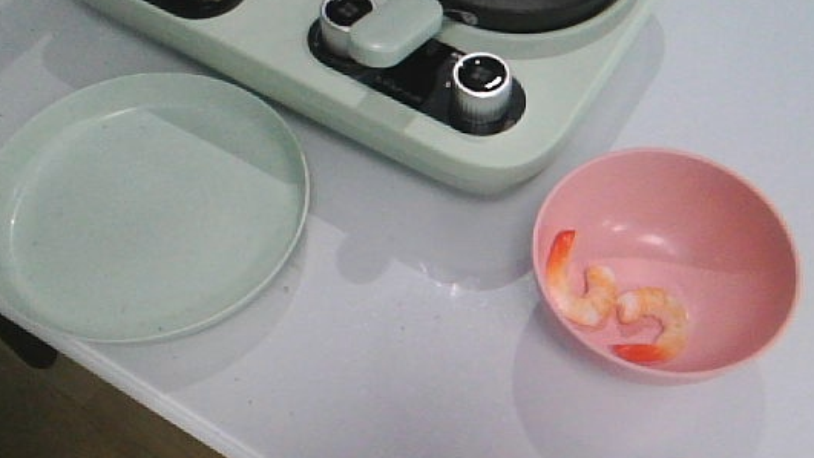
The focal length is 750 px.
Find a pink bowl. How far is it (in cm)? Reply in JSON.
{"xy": [664, 216], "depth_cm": 42.6}
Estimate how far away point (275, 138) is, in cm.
45.8
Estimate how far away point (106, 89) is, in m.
0.464
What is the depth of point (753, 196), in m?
0.398
